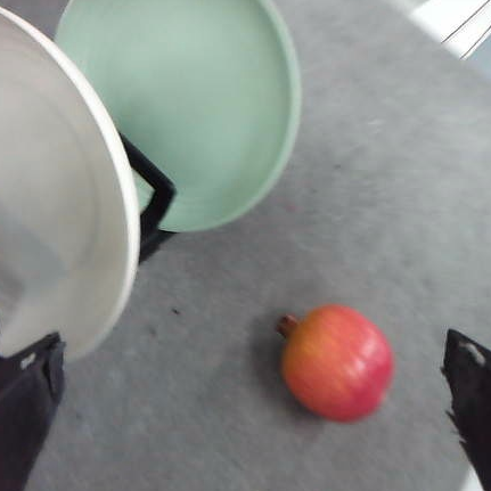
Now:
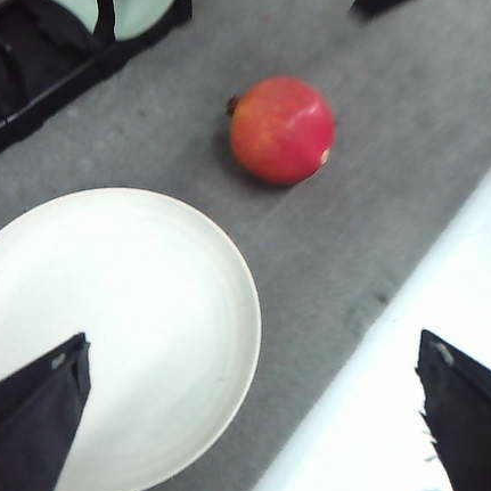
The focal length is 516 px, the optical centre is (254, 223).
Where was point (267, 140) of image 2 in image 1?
[338, 383]
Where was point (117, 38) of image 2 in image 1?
[158, 227]
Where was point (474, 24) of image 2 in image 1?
[468, 236]
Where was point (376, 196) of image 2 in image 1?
[410, 425]
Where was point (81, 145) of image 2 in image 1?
[109, 351]
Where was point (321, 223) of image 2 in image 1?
[364, 459]
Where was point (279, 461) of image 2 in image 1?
out of view
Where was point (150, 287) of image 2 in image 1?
out of view
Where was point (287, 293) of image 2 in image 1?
out of view
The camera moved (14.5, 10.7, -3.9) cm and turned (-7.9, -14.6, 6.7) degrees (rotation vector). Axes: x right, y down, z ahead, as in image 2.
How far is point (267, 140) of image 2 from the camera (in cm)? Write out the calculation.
Match in image 1: (338, 383)
Lens distortion: small
Corrected for the turn = (338, 383) rotated by (7.9, 14.6, -6.7) degrees = (492, 298)
Disparity in x = 492 − 267 = 225 px
Pixels from centre = 492 − 254 = 238 px
Depth = (focal length × move right − pixels from centre × move ahead) ÷ disparity = (516 × 14.5 − 238 × (-3.9)) ÷ 225 = (7482 − (-928.2)) ÷ 225 = 8410.2 ÷ 225 = 37.4 cm
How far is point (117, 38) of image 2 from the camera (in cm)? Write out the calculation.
Match in image 1: (158, 227)
Lens distortion: small
Corrected for the turn = (158, 227) rotated by (7.9, 14.6, -6.7) degrees = (287, 159)
Disparity in x = 287 − 117 = 170 px
Pixels from centre = 287 − 254 = 33 px
Depth = (focal length × move right − pixels from centre × move ahead) ÷ disparity = (516 × 14.5 − 33 × (-3.9)) ÷ 170 = (7482 − (-128.7)) ÷ 170 = 7610.7 ÷ 170 = 44.8 cm
